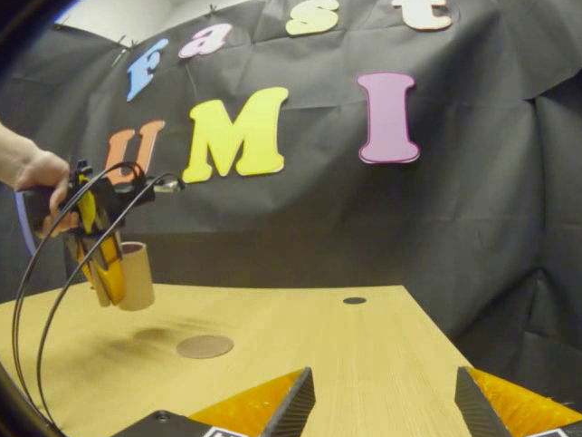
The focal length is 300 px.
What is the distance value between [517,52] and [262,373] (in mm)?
1123

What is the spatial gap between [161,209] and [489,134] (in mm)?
1049

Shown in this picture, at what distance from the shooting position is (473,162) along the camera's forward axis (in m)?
0.654

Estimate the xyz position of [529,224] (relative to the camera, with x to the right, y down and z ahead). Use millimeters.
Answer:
(608, 5, 563)

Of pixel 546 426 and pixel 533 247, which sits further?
pixel 533 247

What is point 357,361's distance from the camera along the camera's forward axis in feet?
1.088

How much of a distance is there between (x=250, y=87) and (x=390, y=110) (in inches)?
19.48

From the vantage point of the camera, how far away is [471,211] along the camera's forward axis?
2.135 feet

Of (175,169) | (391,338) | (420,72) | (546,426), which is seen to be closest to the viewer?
(546,426)

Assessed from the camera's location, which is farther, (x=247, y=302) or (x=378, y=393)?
(x=247, y=302)

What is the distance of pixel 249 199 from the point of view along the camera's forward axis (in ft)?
2.791

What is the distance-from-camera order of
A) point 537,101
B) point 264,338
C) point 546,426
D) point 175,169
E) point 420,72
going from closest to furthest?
1. point 546,426
2. point 264,338
3. point 537,101
4. point 420,72
5. point 175,169

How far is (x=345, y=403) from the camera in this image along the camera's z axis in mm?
237

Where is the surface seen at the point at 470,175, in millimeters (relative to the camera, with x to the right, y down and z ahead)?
(465, -142, 658)

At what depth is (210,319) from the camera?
552 mm

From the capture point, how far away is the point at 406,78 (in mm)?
704

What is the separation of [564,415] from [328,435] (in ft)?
0.668

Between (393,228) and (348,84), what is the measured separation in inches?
20.13

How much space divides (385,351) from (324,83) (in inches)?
32.91

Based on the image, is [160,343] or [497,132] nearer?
[160,343]

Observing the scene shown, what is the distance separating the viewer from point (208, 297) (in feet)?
2.408

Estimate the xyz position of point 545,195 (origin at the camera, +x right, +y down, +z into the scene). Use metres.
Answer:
(0.643, -0.088, 0.537)

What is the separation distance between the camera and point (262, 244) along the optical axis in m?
0.838
